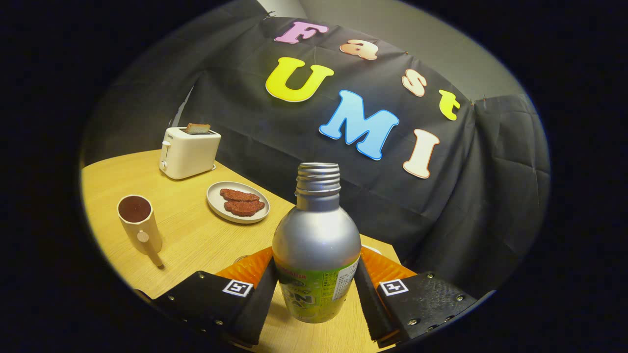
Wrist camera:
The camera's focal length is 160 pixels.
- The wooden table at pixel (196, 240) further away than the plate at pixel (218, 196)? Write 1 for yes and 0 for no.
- 0
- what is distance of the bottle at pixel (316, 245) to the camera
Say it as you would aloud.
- Three inches
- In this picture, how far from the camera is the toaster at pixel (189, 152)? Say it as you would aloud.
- Fourteen inches
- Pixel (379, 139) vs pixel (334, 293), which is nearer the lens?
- Pixel (334, 293)
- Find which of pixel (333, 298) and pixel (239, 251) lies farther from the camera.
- Pixel (239, 251)
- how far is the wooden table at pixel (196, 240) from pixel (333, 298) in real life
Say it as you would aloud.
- Eleven inches
